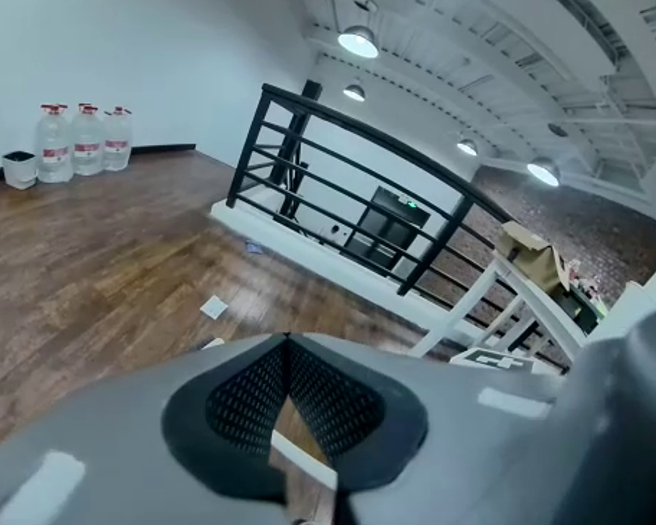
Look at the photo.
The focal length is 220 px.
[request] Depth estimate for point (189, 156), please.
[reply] 212.6 cm.
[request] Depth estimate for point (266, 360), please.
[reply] 9.5 cm.
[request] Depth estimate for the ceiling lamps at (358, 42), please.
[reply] 173.5 cm.
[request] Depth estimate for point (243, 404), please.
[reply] 7.9 cm.
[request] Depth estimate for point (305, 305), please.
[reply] 121.2 cm.
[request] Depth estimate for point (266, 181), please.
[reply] 132.8 cm.
